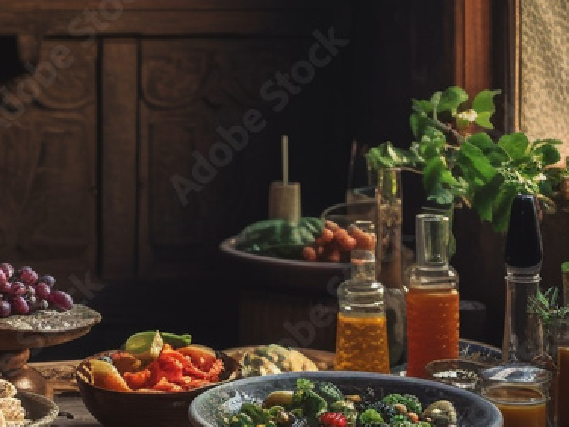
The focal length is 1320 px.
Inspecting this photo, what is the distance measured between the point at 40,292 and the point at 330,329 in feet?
5.59

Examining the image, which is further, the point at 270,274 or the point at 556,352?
the point at 270,274

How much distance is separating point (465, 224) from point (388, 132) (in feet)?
2.38

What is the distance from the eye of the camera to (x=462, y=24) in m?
4.41

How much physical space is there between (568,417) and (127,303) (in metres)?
3.12

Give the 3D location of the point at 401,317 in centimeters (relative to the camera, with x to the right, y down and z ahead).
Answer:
(25, 22, 282)

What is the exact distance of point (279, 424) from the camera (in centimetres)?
213

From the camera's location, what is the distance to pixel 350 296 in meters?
2.57

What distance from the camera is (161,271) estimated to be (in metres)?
5.49

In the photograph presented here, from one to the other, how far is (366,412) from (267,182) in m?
3.46

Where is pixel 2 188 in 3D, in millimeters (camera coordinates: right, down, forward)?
(-1151, -104, 5344)

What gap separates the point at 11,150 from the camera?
5337 millimetres

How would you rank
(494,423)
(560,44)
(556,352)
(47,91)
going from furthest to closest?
1. (47,91)
2. (560,44)
3. (556,352)
4. (494,423)

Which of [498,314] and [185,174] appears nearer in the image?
[498,314]

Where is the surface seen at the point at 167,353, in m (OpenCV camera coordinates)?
(-0.22, 0.26, 2.44)

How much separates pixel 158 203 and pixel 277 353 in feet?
9.56

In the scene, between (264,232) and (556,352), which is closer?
(556,352)

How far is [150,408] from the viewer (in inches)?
90.9

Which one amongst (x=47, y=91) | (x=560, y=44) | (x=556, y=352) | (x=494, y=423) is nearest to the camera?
(x=494, y=423)

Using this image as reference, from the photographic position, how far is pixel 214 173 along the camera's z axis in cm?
550

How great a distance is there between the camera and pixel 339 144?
5556mm

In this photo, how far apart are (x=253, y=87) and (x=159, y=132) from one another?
0.43m

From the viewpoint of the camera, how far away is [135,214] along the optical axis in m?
5.45
